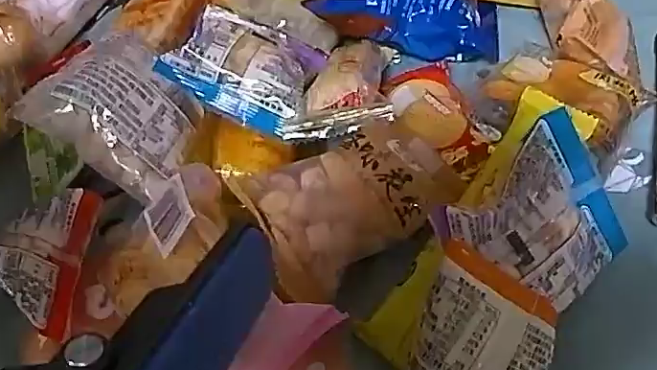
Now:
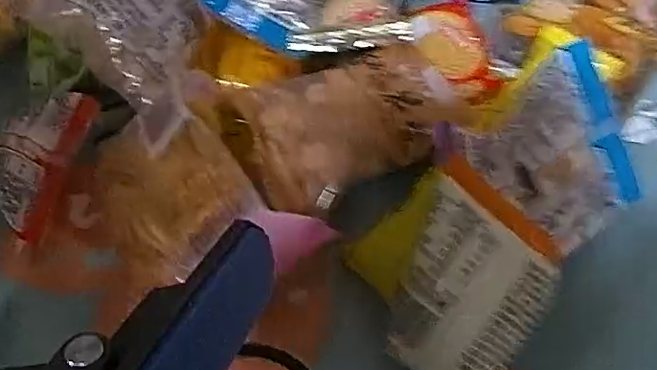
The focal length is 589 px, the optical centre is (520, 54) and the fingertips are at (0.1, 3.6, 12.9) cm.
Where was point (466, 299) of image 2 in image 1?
[476, 368]
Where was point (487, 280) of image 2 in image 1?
[493, 349]
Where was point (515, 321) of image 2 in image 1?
out of view
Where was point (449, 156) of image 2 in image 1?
[447, 239]
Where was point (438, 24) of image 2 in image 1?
[419, 93]
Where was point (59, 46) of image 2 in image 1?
[55, 142]
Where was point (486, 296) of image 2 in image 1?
[493, 363]
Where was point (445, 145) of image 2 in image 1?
[443, 228]
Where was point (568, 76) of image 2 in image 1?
[551, 144]
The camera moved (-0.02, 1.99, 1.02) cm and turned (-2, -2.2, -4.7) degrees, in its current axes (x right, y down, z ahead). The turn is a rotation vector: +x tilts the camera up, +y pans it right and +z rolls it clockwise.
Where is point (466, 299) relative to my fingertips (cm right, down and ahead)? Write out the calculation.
Match in image 1: (476, 368)
Lens distortion: too large to triangulate
Depth by eye ≈ 15.6 cm
Right of the camera ≈ -1.5 cm
Down from the camera ≈ 6.9 cm
Offset = (right, down, depth) − fingertips = (-1.5, 6.9, 15.6) − (0.1, 3.6, 12.9) = (-1.6, 3.3, 2.7) cm
If I closed now, would that point be between the fingertips? no
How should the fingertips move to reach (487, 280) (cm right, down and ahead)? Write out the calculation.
Match in image 1: (493, 349)
Lens distortion: too large to triangulate
Depth by eye ≈ 16.0 cm
Right of the camera ≈ -0.9 cm
Down from the camera ≈ 6.5 cm
Offset = (right, down, depth) − fingertips = (-0.9, 6.5, 16.0) − (0.1, 3.6, 12.9) = (-1.0, 2.9, 3.1) cm
If I closed now, would that point be between the fingertips? no
